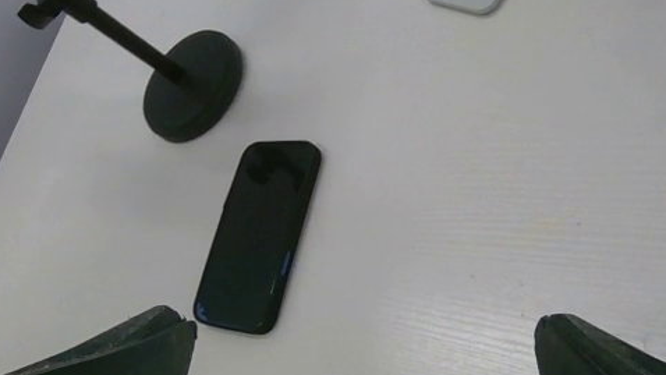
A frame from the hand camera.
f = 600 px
<question>If the black round disc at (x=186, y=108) were nudged toward the picture's centre line, which way would it travel, left or right?</question>
<answer>Right.</answer>
<question>Would a sideways shift to the camera's left take the gripper toward or away from the black phone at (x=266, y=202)?</question>
<answer>Toward.</answer>
<question>To crop the black round disc out of the photo while keeping the black phone, which edge should you trim from: bottom or top?</question>
<answer>Top.</answer>
